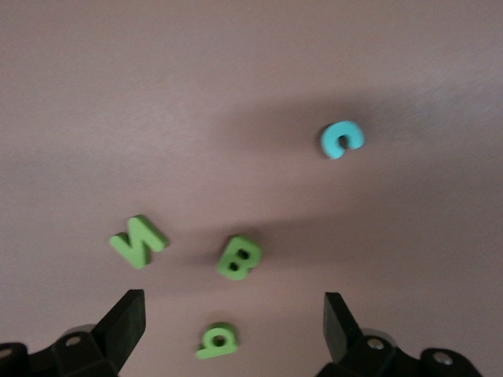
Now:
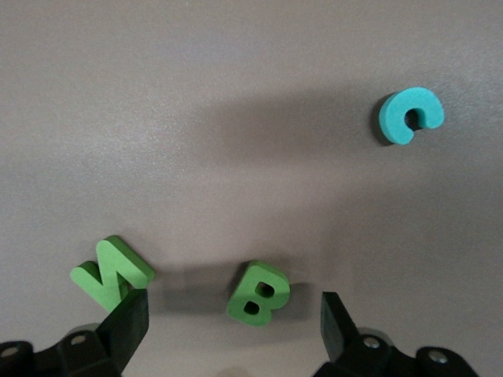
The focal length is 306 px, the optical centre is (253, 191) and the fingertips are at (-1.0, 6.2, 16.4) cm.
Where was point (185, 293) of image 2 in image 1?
[189, 255]
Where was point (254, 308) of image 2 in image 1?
[236, 266]
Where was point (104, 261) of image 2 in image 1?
[133, 232]
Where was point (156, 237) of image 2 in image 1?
[170, 216]
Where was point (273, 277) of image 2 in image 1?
[250, 246]
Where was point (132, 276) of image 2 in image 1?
[153, 243]
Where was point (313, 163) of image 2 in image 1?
[278, 169]
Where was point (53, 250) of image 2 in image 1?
[96, 224]
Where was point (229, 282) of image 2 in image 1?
[219, 248]
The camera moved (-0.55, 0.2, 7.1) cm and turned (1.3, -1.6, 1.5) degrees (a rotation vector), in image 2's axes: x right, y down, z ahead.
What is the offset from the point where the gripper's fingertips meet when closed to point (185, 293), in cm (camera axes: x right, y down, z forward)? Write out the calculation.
In image 1: (189, 255)
Lens distortion: small
Corrected for the turn = (189, 255) rotated by (-1.3, 1.6, -1.5) degrees = (199, 263)
Shift in y = 263 - 293 = -30 px
Pixels from centre = 263 - 191 = 72 px
Depth = (focal length * move down - pixels from centre * move ahead) / shift = (306 * 0.2 - 72 * 7.1) / (-30) = (61.2 - 511.2) / (-30) = -450 / (-30) = 15.0 cm
Right of the camera = (x - centre x) * depth / focal length = (185 - 253) * 15.0 / 306 = -3.3 cm
Down from the camera = (y - centre y) * depth / focal length = (293 - 191) * 15.0 / 306 = 5.0 cm
Offset = (right, down, depth) - fingertips = (-3.3, 5.0, 15.0) - (-1.0, 6.2, 16.4) = (-2.3, -1.2, -1.4) cm
Would closing now pinch that exact spot? maybe
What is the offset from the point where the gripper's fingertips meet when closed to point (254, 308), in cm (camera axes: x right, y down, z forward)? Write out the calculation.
In image 1: (236, 266)
Lens distortion: small
Corrected for the turn = (236, 266) rotated by (-1.3, 1.6, -1.5) degrees = (247, 274)
Shift in y = 274 - 308 = -34 px
Pixels from centre = 274 - 191 = 83 px
Depth = (focal length * move down - pixels from centre * move ahead) / shift = (306 * 0.2 - 83 * 7.1) / (-34) = (61.2 - 589.3) / (-34) = -528.1 / (-34) = 15.5 cm
Right of the camera = (x - centre x) * depth / focal length = (254 - 253) * 15.5 / 306 = 0.1 cm
Down from the camera = (y - centre y) * depth / focal length = (308 - 191) * 15.5 / 306 = 5.9 cm
Offset = (right, down, depth) - fingertips = (0.1, 5.9, 15.5) - (-1.0, 6.2, 16.4) = (1.1, -0.3, -0.9) cm
Would closing now pinch that exact spot? yes
